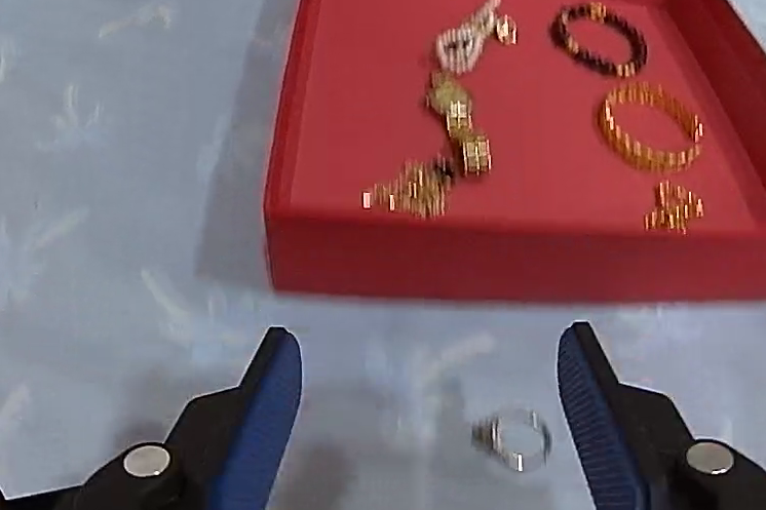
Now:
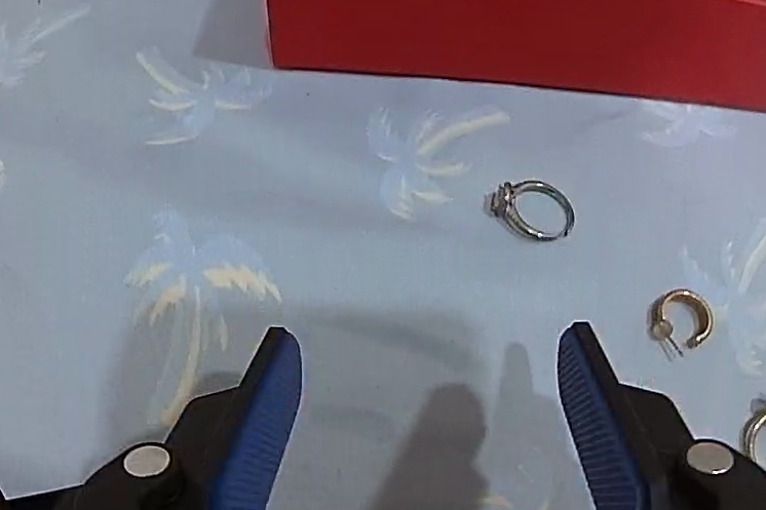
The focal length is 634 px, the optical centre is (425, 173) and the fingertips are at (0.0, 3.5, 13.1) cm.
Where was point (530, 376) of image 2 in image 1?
out of view
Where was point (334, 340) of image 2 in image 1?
out of view
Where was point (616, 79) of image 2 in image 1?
[592, 291]
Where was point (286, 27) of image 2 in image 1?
[285, 260]
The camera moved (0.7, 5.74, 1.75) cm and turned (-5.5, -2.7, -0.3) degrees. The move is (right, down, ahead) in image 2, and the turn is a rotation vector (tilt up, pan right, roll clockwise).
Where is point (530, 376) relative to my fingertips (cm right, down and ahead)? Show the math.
Same point in image 1: out of view, so can't triangulate
Depth ≈ 15.2 cm
Right of the camera ≈ 2.6 cm
Down from the camera ≈ 5.1 cm
Offset = (right, down, depth) - fingertips = (2.6, 5.1, 15.2) - (0.0, 3.5, 13.1) = (2.6, 1.6, 2.1) cm
Would the fingertips close on that exact spot? no
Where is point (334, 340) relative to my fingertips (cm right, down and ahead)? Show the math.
Same point in image 1: out of view, so can't triangulate
Depth ≈ 15.3 cm
Right of the camera ≈ -2.3 cm
Down from the camera ≈ 4.2 cm
Offset = (right, down, depth) - fingertips = (-2.3, 4.2, 15.3) - (0.0, 3.5, 13.1) = (-2.3, 0.7, 2.2) cm
Would the fingertips close on that exact spot? no
